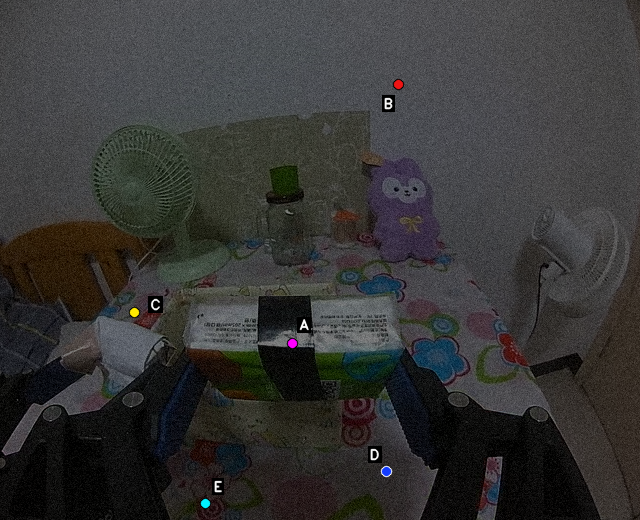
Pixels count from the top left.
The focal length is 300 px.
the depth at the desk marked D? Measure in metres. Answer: 0.221
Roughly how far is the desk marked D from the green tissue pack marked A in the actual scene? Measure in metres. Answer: 0.227
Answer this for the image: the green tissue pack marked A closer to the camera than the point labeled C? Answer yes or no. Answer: yes
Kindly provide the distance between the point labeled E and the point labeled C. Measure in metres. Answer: 0.391
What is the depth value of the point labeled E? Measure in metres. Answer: 0.191
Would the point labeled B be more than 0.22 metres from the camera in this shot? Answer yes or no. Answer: yes
